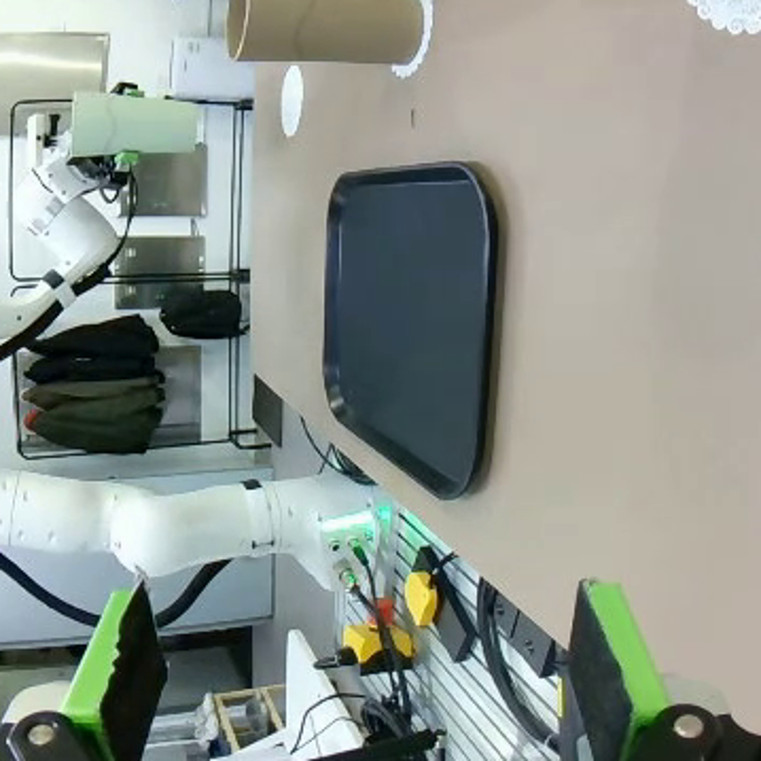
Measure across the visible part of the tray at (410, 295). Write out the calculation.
Physical size ≈ 26.2 cm
Edge pixels: (403, 470), (415, 169)
Size in pixels = √((415 - 403)² + (470 - 169)²) = 301 px
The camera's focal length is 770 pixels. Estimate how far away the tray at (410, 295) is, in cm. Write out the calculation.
Distance = focal length × physical size / size in pixels = 770 × 26.2 / 301 = 67.0 cm
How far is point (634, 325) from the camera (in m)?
0.404
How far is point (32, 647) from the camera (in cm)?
436.4
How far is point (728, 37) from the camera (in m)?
0.312
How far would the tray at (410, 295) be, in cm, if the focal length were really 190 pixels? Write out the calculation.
Distance = focal length × physical size / size in pixels = 190 × 26.2 / 301 = 16.5 cm
